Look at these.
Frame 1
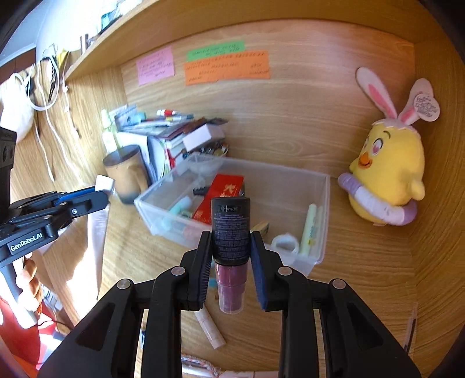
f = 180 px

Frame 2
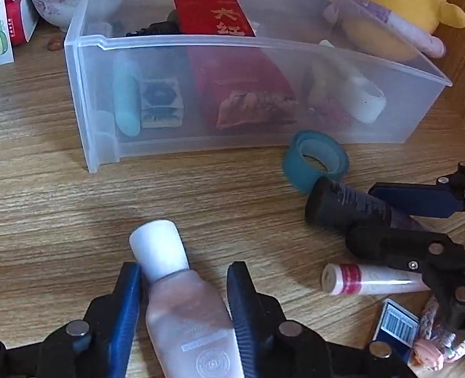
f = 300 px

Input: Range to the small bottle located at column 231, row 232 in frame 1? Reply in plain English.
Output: From where the picture was taken, the small bottle located at column 231, row 232 in frame 1 is about 0.105 m away.
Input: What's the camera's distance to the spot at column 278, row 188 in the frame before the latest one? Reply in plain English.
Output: From where the picture was taken, the spot at column 278, row 188 in the frame before the latest one is about 0.303 m away.
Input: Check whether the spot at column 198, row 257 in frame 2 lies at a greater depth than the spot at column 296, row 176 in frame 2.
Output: No
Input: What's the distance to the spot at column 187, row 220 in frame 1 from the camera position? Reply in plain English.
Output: The distance from the camera to the spot at column 187, row 220 in frame 1 is 0.204 m.
